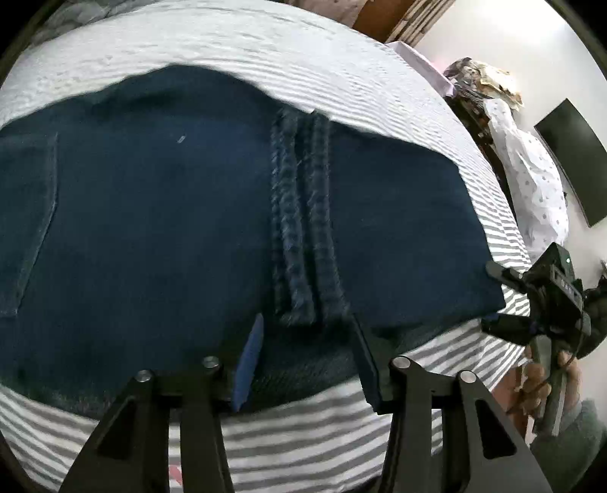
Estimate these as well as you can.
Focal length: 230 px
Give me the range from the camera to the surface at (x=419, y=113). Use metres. 0.428 metres.
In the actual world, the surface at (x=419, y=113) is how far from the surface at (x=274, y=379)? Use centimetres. 58.7 centimetres.
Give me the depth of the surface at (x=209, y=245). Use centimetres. 13.5 centimetres.
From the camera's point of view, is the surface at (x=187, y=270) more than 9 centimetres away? Yep.
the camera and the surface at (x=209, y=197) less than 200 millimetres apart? Yep.
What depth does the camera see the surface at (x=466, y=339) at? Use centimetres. 21.1 centimetres.
